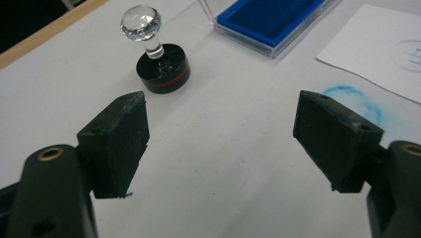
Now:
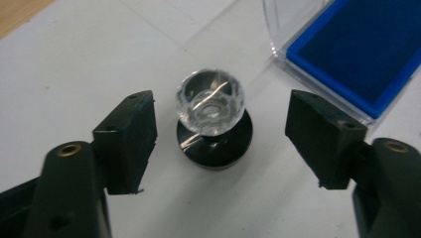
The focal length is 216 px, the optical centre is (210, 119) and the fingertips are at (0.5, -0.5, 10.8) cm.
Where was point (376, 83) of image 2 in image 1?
[278, 27]
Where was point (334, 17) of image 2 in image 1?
out of view
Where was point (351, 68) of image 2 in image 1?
[262, 22]
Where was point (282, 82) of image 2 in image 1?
[218, 41]
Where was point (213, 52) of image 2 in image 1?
[175, 31]
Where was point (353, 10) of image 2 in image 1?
out of view
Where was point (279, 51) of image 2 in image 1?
[213, 20]
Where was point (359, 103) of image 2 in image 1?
[263, 39]
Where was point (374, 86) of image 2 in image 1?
[276, 29]
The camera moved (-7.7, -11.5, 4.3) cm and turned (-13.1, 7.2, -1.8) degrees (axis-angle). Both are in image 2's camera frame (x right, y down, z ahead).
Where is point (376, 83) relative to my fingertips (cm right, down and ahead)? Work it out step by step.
Match in image 1: (278, 27)
Lens distortion: small
Corrected for the turn = (278, 27) rotated by (13.1, -7.2, 1.8) degrees = (260, -32)
Disparity in x = 260 - 376 = -116 px
Pixels from centre = 260 - 210 = 50 px
Depth = (focal length × move right - pixels from centre × move ahead) / disparity = (216 × (-7.7) - 50 × 4.3) / (-116) = (-1663.2 - 215) / (-116) = -1878.2 / (-116) = 16.2 cm
Right of the camera ≈ 12.6 cm
Down from the camera ≈ -2.7 cm
From the fingertips = (right, down, depth) - fingertips = (12.6, -2.7, 16.2) - (0.5, -0.5, 10.8) = (12.1, -2.2, 5.4) cm
Would closing now pinch that exact spot? no
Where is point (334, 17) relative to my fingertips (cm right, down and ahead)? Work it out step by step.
Match in image 1: out of view, so can't triangulate
Estimated depth ≈ 18.1 cm
Right of the camera ≈ 10.4 cm
Down from the camera ≈ -8.7 cm
From the fingertips = (right, down, depth) - fingertips = (10.4, -8.7, 18.1) - (0.5, -0.5, 10.8) = (9.9, -8.2, 7.3) cm
Would closing now pinch that exact spot? no
